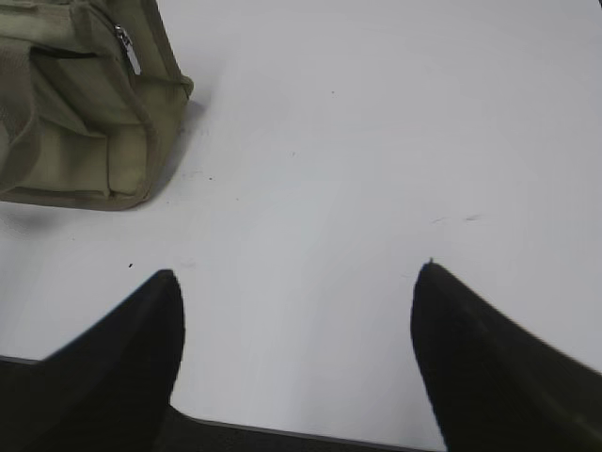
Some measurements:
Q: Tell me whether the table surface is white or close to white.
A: Yes, the table surface is a pale, whitish colour.
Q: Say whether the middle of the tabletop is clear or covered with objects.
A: The middle of the tabletop is clear, with only a few small marks on it.
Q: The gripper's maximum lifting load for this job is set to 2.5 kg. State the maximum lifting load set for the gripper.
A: The maximum lifting load is set to 2.5 kg.
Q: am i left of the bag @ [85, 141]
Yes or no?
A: No.
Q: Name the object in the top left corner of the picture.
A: An olive-green fabric bag
